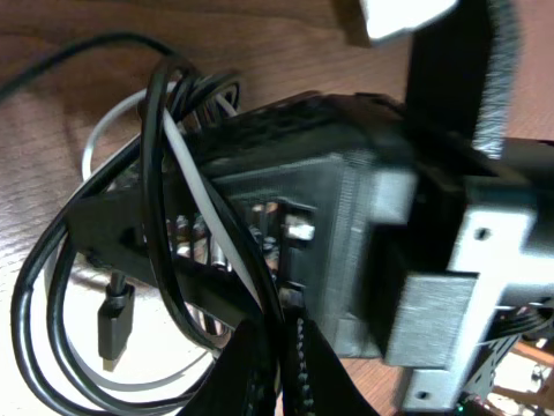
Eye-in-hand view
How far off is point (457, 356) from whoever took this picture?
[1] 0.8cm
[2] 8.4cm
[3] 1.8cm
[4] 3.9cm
2
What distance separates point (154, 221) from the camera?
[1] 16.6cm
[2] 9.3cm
2
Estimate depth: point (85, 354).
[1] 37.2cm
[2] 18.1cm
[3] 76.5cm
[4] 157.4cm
2
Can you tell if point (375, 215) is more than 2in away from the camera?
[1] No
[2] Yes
2
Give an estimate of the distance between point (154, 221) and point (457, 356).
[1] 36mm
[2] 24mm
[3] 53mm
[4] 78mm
4
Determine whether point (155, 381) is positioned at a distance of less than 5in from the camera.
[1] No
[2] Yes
1
